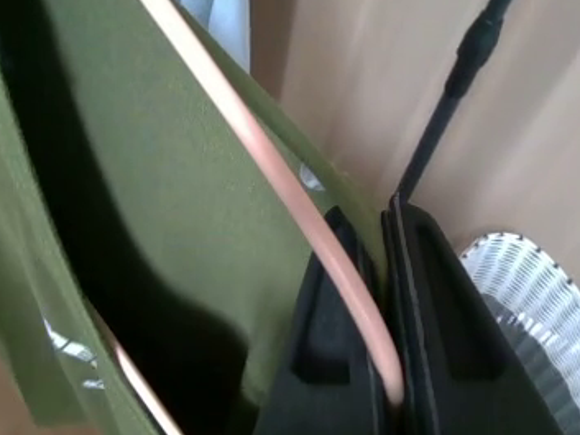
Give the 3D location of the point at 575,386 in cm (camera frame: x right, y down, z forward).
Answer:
(45.4, 26.9, 80.5)

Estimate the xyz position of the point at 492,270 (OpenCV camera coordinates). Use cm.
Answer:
(37.3, 9.6, 95.9)

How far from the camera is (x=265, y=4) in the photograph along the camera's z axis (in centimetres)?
81.2

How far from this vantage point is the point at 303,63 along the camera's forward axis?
0.899 m

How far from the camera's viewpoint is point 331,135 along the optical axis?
1.021 metres

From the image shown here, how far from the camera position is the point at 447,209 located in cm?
95.1

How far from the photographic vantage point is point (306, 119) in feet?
3.264

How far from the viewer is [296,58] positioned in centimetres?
89.3

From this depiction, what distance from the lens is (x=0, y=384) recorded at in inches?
39.20

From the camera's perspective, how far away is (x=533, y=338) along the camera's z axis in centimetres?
90.1

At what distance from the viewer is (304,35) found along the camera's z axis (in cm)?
85.5
